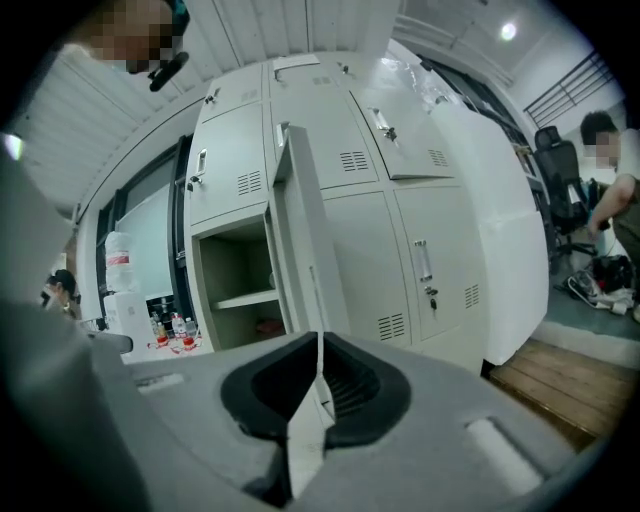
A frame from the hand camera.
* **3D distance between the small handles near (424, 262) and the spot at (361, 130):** 0.429 metres.
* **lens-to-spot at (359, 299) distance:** 0.348 metres.
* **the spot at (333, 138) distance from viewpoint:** 0.378 metres.
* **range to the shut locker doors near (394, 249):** 0.354 metres.
